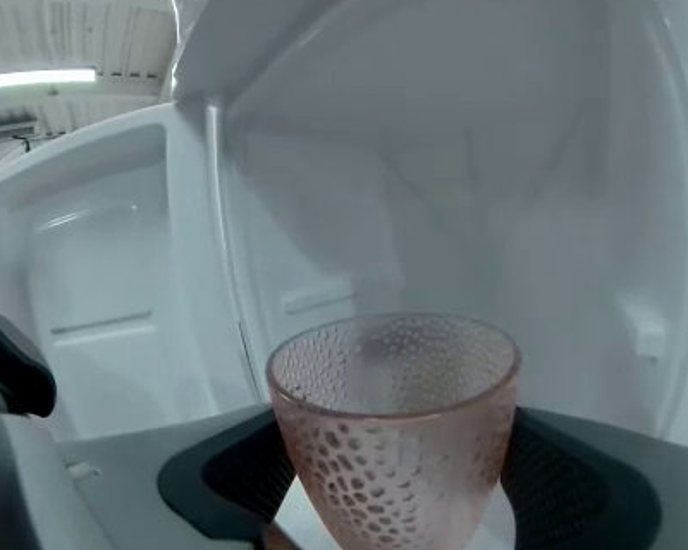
Prompt: For this image, determine the depth of point (x=602, y=399).
A) 7.1 cm B) 14.4 cm
Response: B

Prompt: For this image, determine the depth of point (x=350, y=303).
A) 25.6 cm B) 47.0 cm
Response: A

Prompt: For this image, determine the depth of point (x=327, y=198).
A) 24.0 cm B) 168.3 cm C) 46.0 cm D) 87.9 cm
Response: A

Prompt: For this image, determine the depth of point (x=601, y=291).
A) 9.9 cm B) 14.4 cm C) 20.9 cm D) 30.5 cm
Response: B

Prompt: For this image, determine the depth of point (x=578, y=248).
A) 15.4 cm B) 26.5 cm C) 45.8 cm
Response: A

Prompt: For this image, determine the depth of point (x=509, y=229).
A) 37.9 cm B) 19.7 cm
Response: B

Prompt: Find the depth of point (x=487, y=270).
A) 46.2 cm B) 10.4 cm C) 97.2 cm D) 22.0 cm
Response: D

